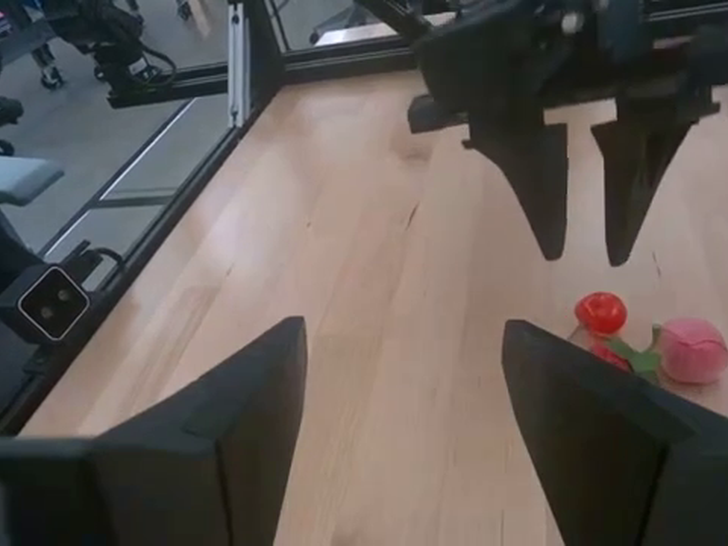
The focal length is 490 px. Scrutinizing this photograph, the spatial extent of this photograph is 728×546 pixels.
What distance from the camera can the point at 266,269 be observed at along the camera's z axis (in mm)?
395

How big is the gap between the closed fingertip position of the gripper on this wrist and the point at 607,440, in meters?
0.047

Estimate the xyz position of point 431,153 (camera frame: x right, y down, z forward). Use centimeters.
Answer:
(6.3, -11.2, 46.4)

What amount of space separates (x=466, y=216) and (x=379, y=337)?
0.130 m

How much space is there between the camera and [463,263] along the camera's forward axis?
1.149 ft

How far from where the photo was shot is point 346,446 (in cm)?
26.8

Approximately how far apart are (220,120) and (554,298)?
489 mm

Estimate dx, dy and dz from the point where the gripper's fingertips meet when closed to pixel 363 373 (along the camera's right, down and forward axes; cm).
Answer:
(-1.0, 4.3, 19.1)

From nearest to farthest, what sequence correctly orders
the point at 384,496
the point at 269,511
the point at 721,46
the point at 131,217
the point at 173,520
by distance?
the point at 173,520 < the point at 269,511 < the point at 721,46 < the point at 384,496 < the point at 131,217

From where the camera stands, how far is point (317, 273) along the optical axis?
37.8cm

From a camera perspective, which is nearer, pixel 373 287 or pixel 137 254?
pixel 373 287

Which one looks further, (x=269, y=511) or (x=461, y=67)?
(x=461, y=67)

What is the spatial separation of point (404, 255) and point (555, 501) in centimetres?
29.0

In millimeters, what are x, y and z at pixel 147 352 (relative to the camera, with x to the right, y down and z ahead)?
(-157, 58, 356)

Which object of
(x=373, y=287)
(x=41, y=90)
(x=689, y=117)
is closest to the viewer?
(x=689, y=117)

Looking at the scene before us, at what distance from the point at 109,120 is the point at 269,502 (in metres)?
3.804

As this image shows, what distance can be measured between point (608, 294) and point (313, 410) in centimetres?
18.1

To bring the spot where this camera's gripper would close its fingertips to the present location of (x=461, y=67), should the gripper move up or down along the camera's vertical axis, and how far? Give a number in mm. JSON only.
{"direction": "up", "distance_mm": 100}

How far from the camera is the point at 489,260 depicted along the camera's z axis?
346 mm

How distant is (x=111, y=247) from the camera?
444 millimetres

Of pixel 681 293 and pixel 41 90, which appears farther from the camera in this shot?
pixel 41 90

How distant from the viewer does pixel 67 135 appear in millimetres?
3301

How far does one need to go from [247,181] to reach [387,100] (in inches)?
7.48

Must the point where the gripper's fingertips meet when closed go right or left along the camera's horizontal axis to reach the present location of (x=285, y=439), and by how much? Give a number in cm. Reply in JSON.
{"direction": "left", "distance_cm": 2.3}

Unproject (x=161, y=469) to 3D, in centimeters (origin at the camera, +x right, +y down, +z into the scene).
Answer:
(-1.8, 1.8, 4.4)

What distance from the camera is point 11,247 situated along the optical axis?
0.876 m

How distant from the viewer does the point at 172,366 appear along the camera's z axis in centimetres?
34.2
